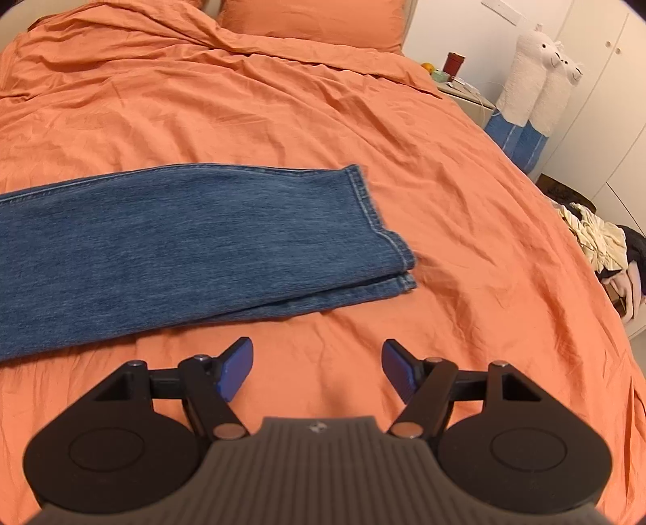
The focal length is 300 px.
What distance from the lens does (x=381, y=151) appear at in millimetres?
429

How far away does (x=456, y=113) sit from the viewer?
0.684 m

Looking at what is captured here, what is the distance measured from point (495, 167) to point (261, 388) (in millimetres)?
561

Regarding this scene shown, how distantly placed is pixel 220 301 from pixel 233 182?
0.495ft

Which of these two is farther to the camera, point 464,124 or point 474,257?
point 464,124

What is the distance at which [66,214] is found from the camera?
0.789 feet

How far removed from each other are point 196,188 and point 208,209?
0.119 ft

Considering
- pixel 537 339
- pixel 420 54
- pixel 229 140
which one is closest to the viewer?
pixel 537 339

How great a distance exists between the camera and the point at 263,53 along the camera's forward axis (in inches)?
23.17

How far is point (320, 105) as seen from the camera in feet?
1.529

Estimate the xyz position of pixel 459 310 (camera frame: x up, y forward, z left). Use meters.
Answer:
(-0.039, 0.275, -0.137)

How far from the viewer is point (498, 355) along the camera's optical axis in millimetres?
249

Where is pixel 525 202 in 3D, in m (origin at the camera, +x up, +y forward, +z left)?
(0.122, 0.436, -0.364)

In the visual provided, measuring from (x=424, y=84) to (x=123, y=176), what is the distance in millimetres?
792

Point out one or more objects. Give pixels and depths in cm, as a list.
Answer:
- pants (182, 242): 26.1 cm
- cuffs (384, 242): 29.7 cm
- orange bedsheet (283, 101): 44.6 cm

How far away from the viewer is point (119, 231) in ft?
0.822

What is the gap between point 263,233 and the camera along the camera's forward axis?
284 millimetres

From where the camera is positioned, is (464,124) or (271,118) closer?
(271,118)
